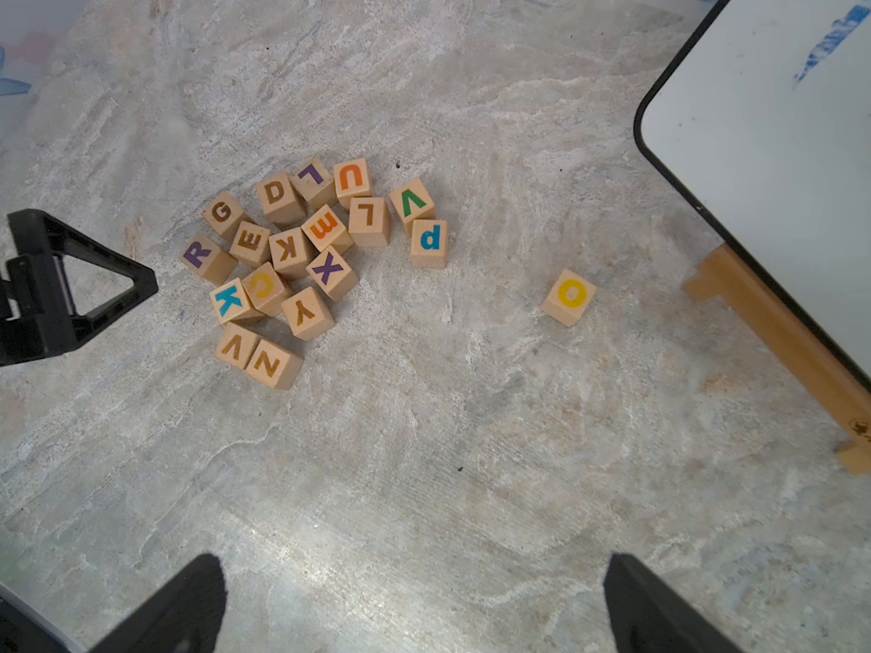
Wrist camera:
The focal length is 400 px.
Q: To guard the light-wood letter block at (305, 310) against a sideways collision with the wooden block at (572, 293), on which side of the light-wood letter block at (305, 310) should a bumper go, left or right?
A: Right.
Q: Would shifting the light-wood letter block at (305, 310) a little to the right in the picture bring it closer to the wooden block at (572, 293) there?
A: Yes.
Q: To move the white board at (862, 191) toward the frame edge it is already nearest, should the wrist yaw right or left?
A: Left.
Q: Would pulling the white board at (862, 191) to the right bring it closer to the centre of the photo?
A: No.
